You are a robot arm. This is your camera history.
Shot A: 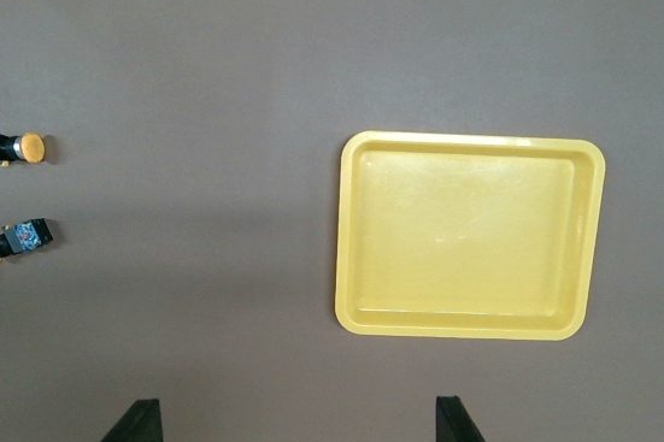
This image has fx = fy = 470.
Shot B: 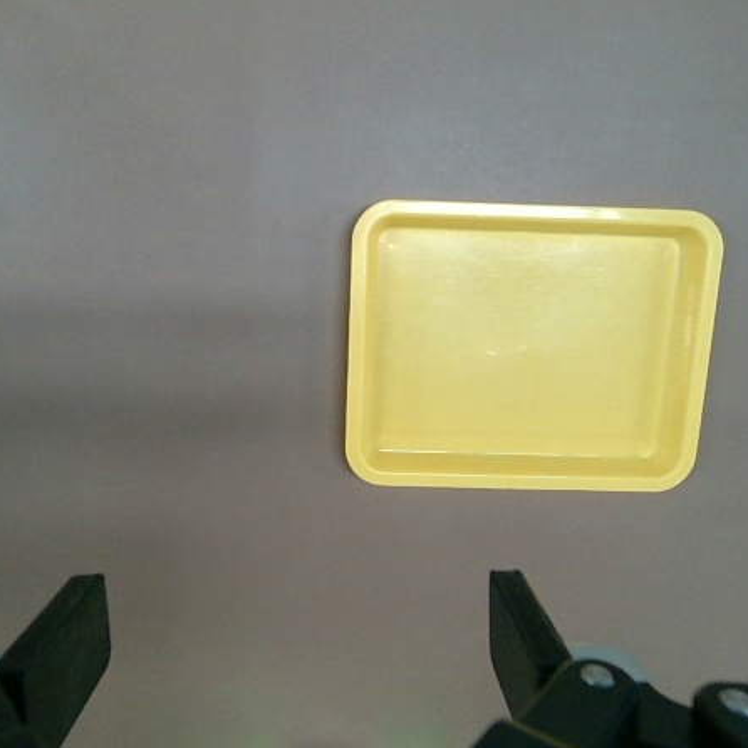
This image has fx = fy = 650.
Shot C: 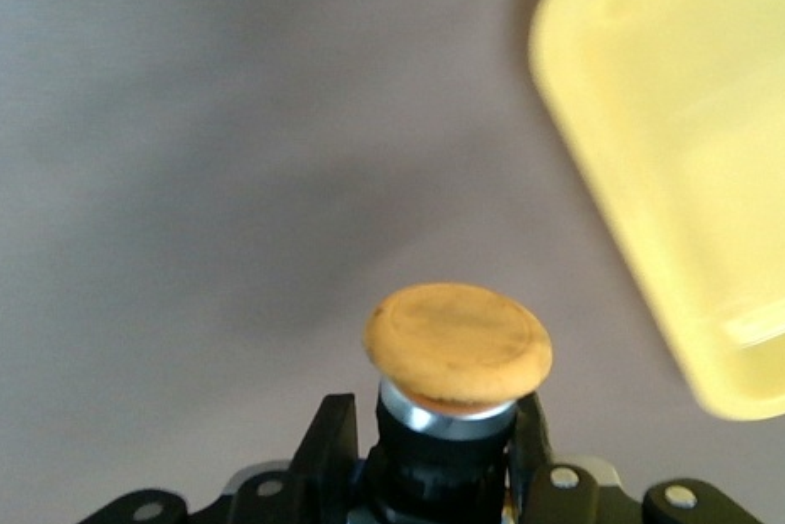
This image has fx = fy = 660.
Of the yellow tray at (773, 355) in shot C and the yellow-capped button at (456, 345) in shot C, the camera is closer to the yellow-capped button.
